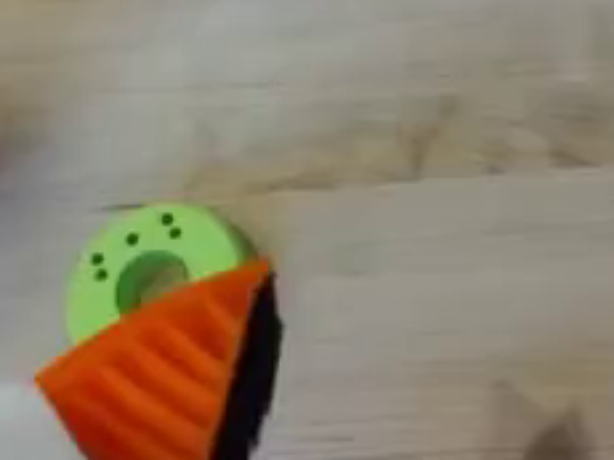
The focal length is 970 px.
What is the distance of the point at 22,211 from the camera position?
21.32 inches

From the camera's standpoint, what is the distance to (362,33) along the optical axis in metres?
0.52

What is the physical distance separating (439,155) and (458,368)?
0.11 meters

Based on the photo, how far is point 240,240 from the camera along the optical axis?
1.578ft

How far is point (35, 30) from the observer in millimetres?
585

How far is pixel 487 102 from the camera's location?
0.48 metres

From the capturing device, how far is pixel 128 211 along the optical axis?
0.52 m

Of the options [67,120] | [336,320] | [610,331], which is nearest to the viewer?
[610,331]

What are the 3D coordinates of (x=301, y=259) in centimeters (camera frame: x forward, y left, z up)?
(47.8, 0.1, -1.4)

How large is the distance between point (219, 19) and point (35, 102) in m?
0.11

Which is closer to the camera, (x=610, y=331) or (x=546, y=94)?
(x=610, y=331)

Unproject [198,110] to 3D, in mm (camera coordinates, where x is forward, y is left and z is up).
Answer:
(530, 55, 63)

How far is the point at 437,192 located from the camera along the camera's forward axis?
0.47 metres

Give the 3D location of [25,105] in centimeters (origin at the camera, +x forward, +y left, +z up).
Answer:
(56.7, 14.9, 6.8)

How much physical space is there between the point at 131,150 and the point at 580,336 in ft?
0.84

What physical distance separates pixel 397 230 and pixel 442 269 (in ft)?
0.10

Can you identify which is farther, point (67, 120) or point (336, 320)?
point (67, 120)

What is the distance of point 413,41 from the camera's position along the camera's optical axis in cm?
50.2

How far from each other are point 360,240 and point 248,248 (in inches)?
2.14

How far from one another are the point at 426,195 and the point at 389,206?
0.062 ft

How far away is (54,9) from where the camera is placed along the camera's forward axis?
58.6 centimetres

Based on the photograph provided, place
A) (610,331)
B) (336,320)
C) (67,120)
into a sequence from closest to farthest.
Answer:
(610,331) → (336,320) → (67,120)
